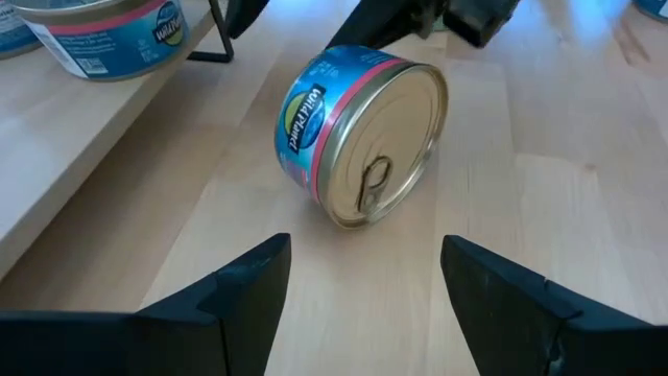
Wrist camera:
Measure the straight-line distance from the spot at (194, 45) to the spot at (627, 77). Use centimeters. roughly 30.9 cm
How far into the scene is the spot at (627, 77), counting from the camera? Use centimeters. roughly 24.2 cm
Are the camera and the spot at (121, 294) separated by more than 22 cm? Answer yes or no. no
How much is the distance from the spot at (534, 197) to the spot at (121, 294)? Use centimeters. roughly 22.3 cm
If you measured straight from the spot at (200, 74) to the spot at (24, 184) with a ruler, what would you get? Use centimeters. roughly 15.2 cm
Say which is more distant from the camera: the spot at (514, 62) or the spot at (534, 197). the spot at (514, 62)
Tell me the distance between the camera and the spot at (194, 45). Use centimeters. roughly 23.2 cm
